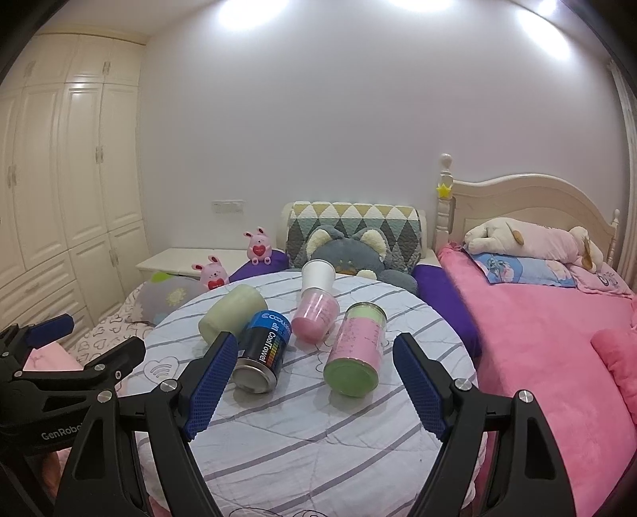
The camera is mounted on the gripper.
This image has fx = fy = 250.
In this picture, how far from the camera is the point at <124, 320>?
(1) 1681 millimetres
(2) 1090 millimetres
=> 2
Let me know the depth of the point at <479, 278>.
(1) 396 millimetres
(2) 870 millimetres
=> 2
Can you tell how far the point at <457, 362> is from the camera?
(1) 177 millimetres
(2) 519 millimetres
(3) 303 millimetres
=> 3
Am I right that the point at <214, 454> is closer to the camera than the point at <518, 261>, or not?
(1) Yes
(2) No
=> 1
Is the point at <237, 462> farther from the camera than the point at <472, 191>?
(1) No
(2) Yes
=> 1
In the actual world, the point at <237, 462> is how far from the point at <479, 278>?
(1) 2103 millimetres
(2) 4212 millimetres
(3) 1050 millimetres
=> 3
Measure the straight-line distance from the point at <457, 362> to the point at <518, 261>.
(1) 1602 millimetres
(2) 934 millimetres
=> 2
